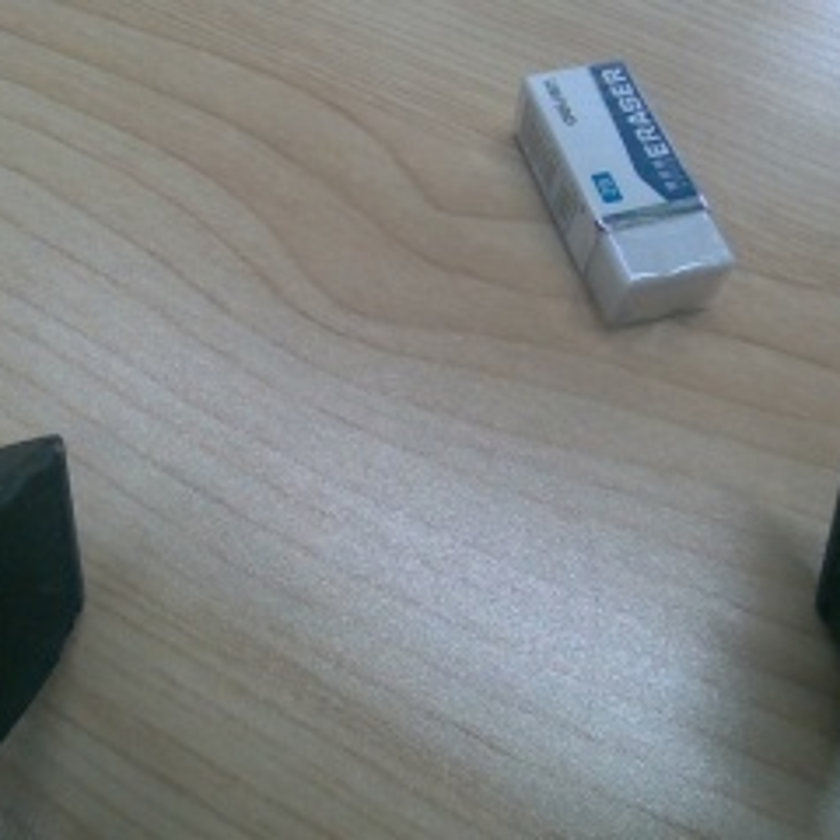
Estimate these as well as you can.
Operator: Tell me how wide the white eraser located at (624,166) is.
Robot: 2.0 centimetres
Operator: From the camera, how far is the white eraser located at (624,166)?
Robot: 11.4 centimetres
